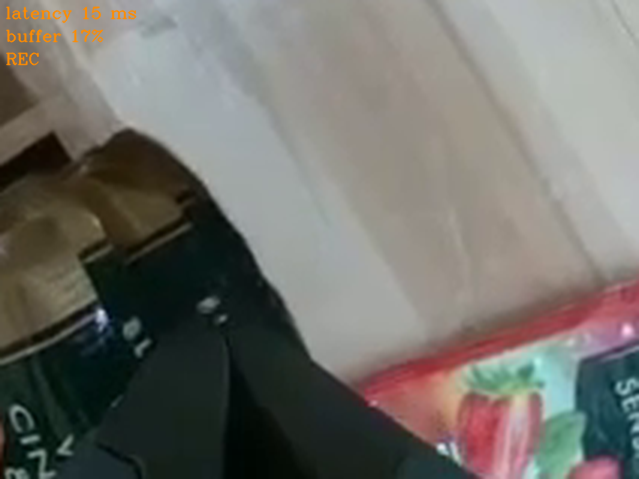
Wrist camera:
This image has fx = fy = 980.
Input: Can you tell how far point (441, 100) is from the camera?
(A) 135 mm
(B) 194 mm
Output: (B)
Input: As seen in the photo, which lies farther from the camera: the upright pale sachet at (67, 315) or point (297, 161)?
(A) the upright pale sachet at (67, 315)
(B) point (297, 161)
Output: (B)
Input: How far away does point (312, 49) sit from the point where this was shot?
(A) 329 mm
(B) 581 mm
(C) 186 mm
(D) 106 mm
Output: (C)
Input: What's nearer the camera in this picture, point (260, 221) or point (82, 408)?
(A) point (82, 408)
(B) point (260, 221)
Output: (A)
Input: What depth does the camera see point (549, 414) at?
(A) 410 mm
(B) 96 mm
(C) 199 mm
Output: (C)
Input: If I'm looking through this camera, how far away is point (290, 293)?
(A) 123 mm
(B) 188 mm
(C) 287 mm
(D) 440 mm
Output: (B)
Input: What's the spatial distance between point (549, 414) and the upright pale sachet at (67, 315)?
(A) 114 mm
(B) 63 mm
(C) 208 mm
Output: (A)
